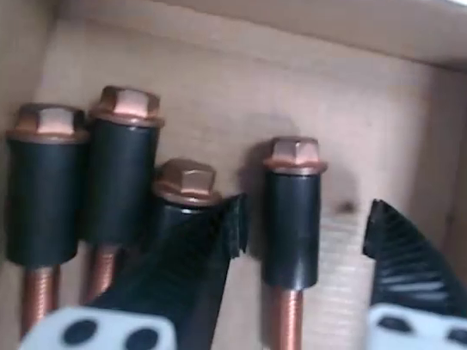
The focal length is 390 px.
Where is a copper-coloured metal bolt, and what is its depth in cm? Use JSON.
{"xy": [183, 182], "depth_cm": 10.3}
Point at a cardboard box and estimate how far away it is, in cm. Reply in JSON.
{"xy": [258, 46], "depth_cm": 11.8}
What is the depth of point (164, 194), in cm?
10.4
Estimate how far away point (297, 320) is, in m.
0.120
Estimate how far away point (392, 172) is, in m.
0.128
